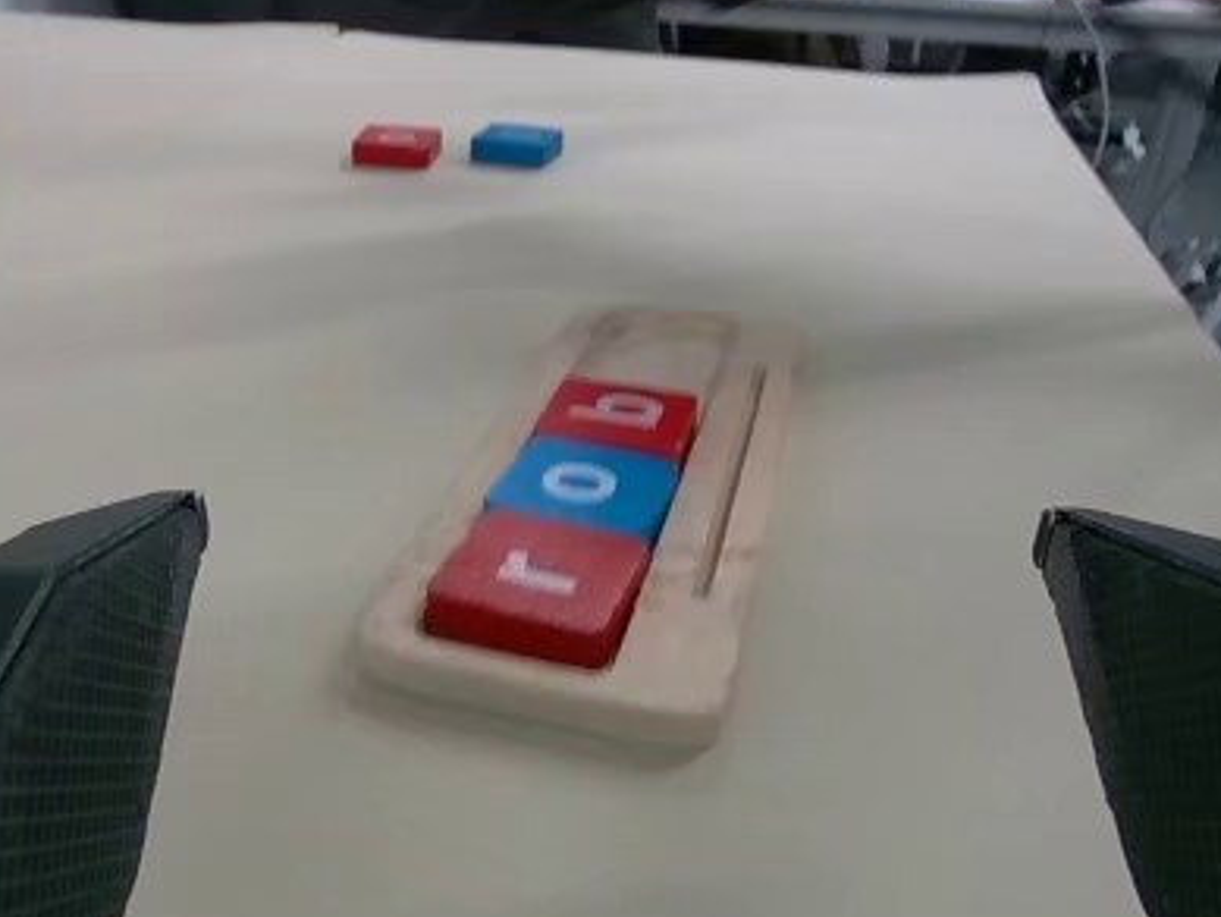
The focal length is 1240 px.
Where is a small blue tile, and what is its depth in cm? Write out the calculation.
Position in the image: (613, 491)
Opposite edges: (509, 470), (669, 502)
Apparent size = √((669 - 509)² + (502 - 470)²) = 163 px
Physical size ≈ 3.1 cm
Distance = focal length × physical size / apparent size = 1240 × 3.1 / 163 = 23.6 cm
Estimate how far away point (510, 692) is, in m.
0.189
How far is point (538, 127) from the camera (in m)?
0.508
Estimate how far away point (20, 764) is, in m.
0.067
